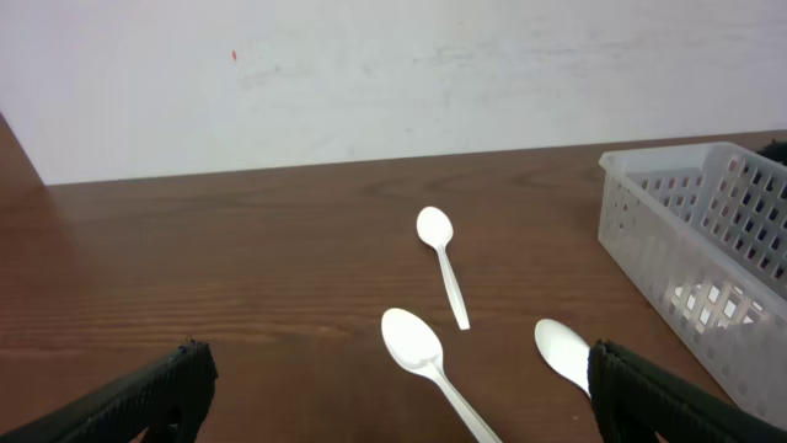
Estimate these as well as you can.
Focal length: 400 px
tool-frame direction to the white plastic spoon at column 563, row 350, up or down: Down.
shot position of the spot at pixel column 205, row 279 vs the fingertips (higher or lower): Higher.
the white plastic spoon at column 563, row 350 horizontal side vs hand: Right.
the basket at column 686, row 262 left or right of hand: Right.
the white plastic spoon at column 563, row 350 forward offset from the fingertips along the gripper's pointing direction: 14.7 centimetres.
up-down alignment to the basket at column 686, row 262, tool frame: Down 7.3 centimetres.
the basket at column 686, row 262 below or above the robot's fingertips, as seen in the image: Above.
